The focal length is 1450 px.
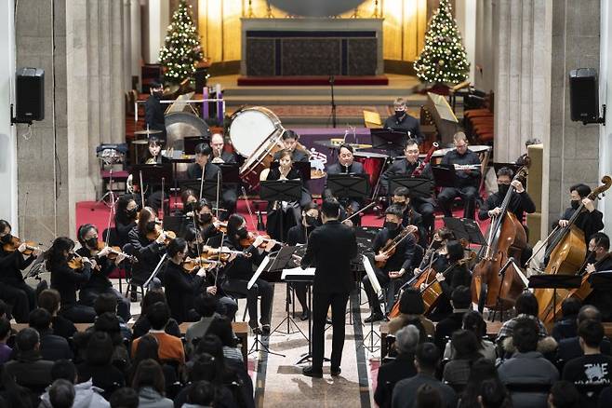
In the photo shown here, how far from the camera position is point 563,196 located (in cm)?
1648

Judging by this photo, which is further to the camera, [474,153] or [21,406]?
[474,153]

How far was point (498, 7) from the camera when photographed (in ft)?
77.4

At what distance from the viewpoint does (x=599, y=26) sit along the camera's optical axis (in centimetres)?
1597

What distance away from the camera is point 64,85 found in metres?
16.4

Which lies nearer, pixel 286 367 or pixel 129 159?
pixel 286 367

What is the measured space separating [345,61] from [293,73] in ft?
3.99

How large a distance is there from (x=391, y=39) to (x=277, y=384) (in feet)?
70.7

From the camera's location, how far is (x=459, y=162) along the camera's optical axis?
18875 mm

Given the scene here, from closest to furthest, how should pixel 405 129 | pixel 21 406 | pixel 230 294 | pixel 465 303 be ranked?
1. pixel 21 406
2. pixel 465 303
3. pixel 230 294
4. pixel 405 129

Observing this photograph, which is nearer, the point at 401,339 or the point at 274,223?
the point at 401,339

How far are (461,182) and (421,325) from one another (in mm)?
7896

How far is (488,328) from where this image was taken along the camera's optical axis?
12539mm

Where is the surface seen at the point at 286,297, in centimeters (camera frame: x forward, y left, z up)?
(1655, 23, -107)

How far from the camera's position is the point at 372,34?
3262 centimetres

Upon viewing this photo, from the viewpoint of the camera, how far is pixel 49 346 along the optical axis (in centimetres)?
1093

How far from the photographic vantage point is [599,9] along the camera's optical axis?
15969 mm

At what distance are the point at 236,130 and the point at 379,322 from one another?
6444mm

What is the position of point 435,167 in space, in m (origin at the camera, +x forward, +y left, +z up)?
(18.05, -1.62, 0.46)

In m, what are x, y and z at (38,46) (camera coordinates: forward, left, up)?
(15.99, 2.96, 1.74)

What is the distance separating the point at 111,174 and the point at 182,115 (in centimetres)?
235

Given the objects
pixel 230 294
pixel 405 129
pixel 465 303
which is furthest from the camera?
pixel 405 129

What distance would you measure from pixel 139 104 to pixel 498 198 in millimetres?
12642
